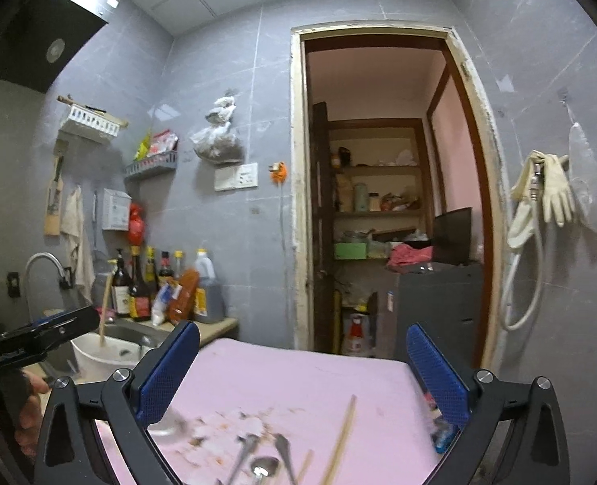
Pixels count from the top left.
What is the distance between the camera and the spot at [352, 155]? Reply in plain English.
=> Its depth is about 2.08 m.
What depth would a depth sensor at the camera report for the spot at [130, 350]? Reply in plain English.
=> Maybe 0.28 m.
The spot at [363, 213] is less than 0.9 m from camera, true? (Y/N)
=> N
Is the spot at [350, 143] out past 1 m from the camera? (Y/N)
=> Y
Which has the larger distance to the camera, the spot at [268, 351] or the spot at [440, 128]? Reply in plain English.
=> I think the spot at [440, 128].
Give me the range from the camera to the spot at [361, 297]. Reply in plain English.
=> Looks like 2.00 m.
Estimate the distance that separates the spot at [363, 213] and the spot at [361, 297]. Reply in plain English.
=> They're about 0.70 m apart.
Quick check: how far is the spot at [350, 143] from the spot at [130, 350]? Reply in plain English.
=> 2.22 m
